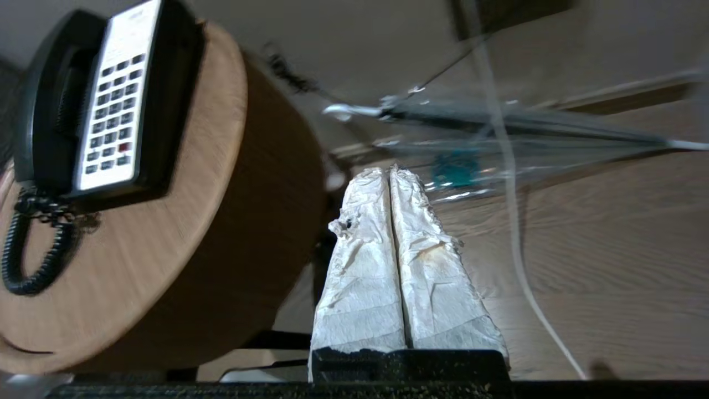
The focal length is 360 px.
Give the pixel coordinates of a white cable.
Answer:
(512, 210)

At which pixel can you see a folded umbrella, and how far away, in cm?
(464, 117), 70.4 cm

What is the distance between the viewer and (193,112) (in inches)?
13.73

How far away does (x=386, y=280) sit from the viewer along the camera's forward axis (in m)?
0.08

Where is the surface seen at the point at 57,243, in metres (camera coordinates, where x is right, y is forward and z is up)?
(-0.288, 0.339, -0.040)

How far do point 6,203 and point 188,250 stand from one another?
0.34 m

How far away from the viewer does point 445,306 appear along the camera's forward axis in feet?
0.25

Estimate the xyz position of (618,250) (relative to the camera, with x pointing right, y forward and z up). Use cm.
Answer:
(49.6, 67.0, -9.4)

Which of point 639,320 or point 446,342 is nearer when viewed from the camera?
point 446,342

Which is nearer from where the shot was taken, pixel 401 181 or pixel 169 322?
pixel 401 181

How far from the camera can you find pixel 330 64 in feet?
2.14

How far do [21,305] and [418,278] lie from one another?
0.44 m

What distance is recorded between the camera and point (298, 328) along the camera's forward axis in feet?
2.94

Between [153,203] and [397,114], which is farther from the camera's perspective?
[397,114]

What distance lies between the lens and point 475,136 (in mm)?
707

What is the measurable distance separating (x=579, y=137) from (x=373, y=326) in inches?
30.64

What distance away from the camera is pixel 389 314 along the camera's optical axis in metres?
0.08

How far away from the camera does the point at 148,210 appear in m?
0.32

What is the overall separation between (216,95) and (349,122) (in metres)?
0.50
